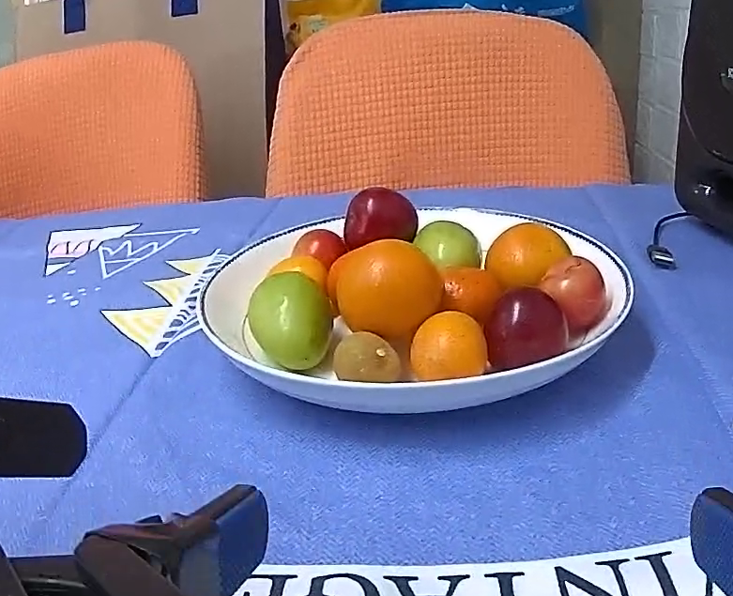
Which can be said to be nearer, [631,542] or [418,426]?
[631,542]

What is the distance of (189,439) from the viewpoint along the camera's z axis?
0.905ft

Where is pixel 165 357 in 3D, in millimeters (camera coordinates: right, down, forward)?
(-102, 29, 342)

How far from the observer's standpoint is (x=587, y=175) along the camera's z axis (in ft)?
2.176

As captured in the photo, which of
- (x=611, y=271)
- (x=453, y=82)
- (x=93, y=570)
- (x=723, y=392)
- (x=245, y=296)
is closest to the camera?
(x=93, y=570)

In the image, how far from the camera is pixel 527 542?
8.13 inches

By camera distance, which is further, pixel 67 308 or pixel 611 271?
pixel 67 308

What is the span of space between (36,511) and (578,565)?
0.195m

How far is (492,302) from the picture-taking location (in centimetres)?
30.6

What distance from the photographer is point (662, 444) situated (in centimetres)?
24.3

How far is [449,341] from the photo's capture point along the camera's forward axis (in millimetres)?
267

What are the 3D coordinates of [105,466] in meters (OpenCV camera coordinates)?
(-0.106, 0.065, 0.261)

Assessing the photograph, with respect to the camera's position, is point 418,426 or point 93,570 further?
point 418,426

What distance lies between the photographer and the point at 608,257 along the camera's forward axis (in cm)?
33.2

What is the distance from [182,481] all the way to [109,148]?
57.9 cm

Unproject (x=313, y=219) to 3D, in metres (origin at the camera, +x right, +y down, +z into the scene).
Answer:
(-0.041, -0.059, 0.530)

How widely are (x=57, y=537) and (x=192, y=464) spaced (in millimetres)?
61

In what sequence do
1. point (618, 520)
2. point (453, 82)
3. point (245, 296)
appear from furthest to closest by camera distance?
point (453, 82)
point (245, 296)
point (618, 520)

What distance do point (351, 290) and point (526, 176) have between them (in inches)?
17.17

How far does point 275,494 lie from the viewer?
24.1 centimetres

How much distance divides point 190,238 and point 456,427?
307 mm

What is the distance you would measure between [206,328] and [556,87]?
19.89 inches

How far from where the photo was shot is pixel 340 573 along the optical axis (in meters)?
0.203
